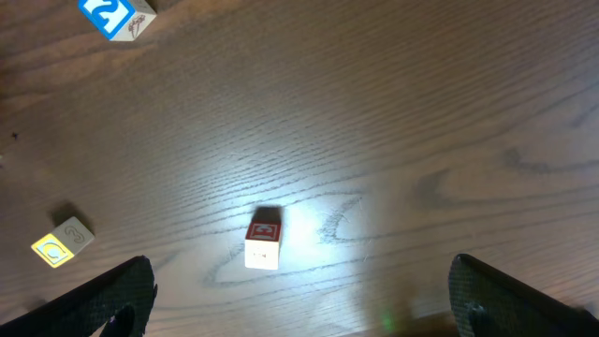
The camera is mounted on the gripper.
To shift a digital zoom from framing the block located at (263, 237) to framing the cube located at (59, 246), which horizontal direction must the view pan in the image, left or right?

left

If you average the pixel positions of the cube located at (59, 246) and the block located at (263, 237), is the result to the right or left of the cube located at (59, 246)?

right

